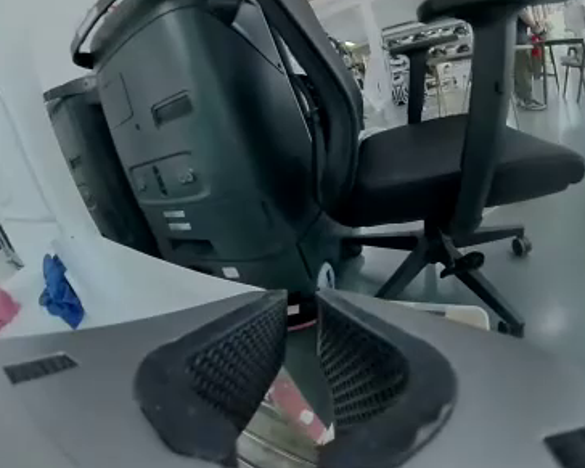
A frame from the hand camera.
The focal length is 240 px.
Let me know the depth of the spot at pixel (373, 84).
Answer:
195.1 cm
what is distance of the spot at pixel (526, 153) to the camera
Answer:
30.1 cm
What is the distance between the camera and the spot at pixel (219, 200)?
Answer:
57.9 cm
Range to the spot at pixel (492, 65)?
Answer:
19.7 cm
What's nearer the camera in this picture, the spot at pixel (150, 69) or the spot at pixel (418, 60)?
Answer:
the spot at pixel (150, 69)
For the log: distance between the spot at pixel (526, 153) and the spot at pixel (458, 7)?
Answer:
28.5 cm
